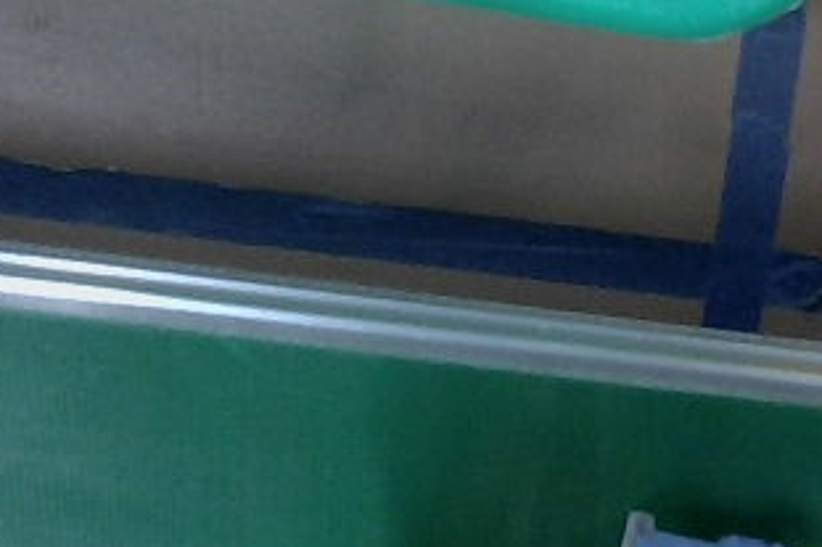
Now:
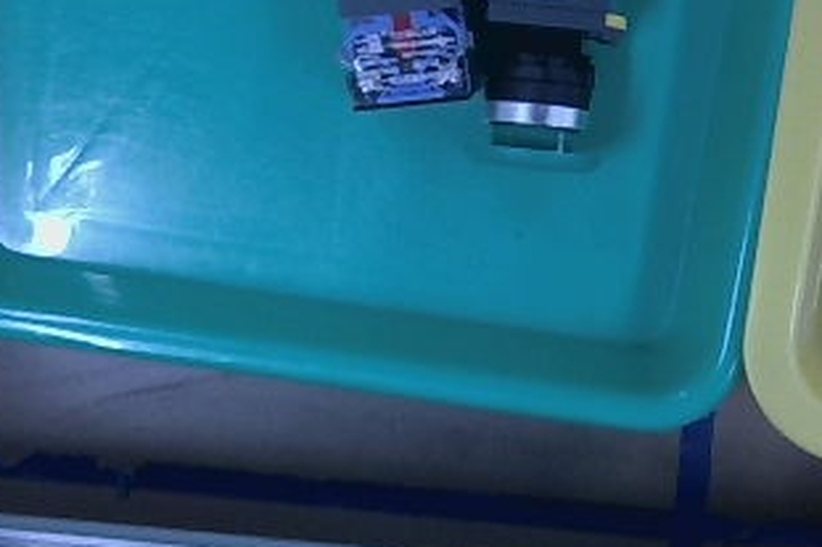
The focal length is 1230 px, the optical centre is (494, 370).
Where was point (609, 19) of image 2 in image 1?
out of view
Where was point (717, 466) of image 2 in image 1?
[799, 158]
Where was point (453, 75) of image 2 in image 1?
out of view
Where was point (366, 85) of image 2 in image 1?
out of view
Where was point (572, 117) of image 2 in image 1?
out of view
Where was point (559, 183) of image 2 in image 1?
out of view
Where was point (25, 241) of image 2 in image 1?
out of view
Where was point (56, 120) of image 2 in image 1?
out of view
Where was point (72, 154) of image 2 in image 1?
out of view
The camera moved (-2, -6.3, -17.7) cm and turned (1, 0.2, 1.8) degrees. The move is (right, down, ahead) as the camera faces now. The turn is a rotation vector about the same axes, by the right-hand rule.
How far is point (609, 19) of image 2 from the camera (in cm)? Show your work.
In image 1: out of view, so can't triangulate
Depth by eye: about 32.6 cm
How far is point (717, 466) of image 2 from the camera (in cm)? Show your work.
In image 1: (799, 158)
Lens distortion: small
Without the rotation = (799, 158) rotated by (-1, -0.2, -1.8) degrees = (787, 171)
Disparity in y = 171 - 466 = -295 px
Pixels from centre = 171 - 370 = -199 px
Depth = (focal length * move down - pixels from centre * move ahead) / disparity = (1230 * (-6.3) - (-199) * (-17.7)) / (-295) = (-7749 - 3522.3) / (-295) = -11271.3 / (-295) = 38.2 cm
